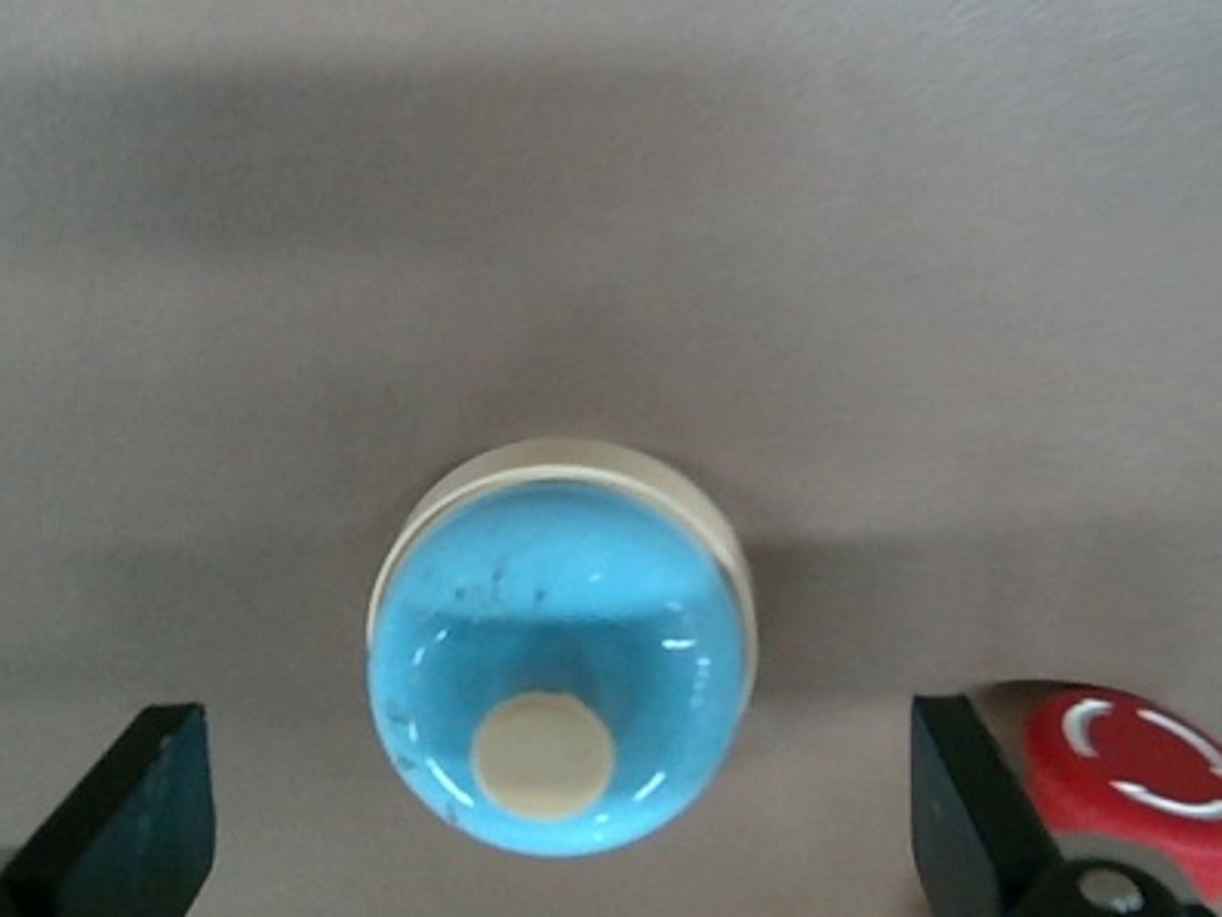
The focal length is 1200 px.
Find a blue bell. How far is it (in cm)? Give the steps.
Position in the image: (558, 650)
Opposite edges: (561, 438), (561, 856)
Span in the image = 856 - 438 = 418 px
True span ≈ 6.3 cm
Depth = focal length × true span / span in the image = 1200 × 6.3 / 418 = 18.1 cm
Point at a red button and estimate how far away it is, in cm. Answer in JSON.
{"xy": [1143, 780], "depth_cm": 18.3}
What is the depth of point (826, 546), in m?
0.20
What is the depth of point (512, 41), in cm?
18.7
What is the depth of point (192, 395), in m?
0.20
